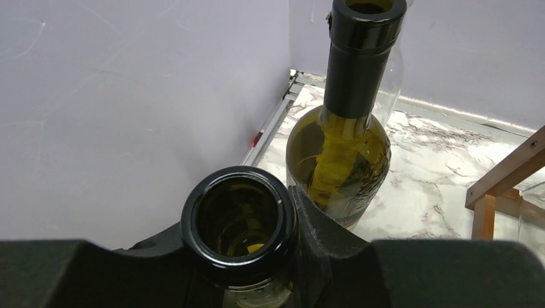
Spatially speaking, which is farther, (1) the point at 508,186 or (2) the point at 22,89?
(1) the point at 508,186

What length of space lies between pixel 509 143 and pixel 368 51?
435mm

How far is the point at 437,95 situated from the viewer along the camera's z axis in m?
0.454

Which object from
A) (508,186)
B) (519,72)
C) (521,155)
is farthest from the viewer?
(519,72)

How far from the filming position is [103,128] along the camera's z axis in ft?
0.672

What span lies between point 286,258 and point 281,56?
446 mm

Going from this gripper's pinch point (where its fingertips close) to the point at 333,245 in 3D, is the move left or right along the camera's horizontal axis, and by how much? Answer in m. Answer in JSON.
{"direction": "right", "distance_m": 0.023}

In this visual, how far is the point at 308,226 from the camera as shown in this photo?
0.294 feet

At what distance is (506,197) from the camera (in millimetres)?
326

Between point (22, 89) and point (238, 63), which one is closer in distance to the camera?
point (22, 89)

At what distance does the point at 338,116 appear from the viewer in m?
0.153

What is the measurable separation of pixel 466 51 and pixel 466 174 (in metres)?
0.173

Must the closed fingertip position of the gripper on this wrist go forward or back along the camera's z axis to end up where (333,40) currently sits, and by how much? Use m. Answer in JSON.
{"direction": "back", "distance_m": 0.030}

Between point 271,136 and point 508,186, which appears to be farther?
point 271,136

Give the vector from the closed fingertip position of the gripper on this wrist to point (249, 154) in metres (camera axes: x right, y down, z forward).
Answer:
(-0.035, -0.024, 0.312)

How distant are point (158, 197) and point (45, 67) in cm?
16.2

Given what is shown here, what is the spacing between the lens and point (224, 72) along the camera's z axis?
0.333 metres

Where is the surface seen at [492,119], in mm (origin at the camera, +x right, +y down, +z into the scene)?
(349, -61, 441)

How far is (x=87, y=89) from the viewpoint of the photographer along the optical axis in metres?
0.184

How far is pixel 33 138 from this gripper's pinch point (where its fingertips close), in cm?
14.1

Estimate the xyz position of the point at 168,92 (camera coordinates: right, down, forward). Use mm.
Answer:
(-98, -59, 254)

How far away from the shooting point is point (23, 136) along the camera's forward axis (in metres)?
0.158

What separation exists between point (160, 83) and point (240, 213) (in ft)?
0.590

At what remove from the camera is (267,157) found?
42.2cm

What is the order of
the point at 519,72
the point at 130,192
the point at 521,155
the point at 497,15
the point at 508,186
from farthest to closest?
the point at 519,72 > the point at 497,15 > the point at 508,186 > the point at 521,155 > the point at 130,192

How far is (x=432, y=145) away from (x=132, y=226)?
413 mm

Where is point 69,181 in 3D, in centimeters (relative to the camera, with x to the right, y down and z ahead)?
(-14.4, 1.7, 19.3)
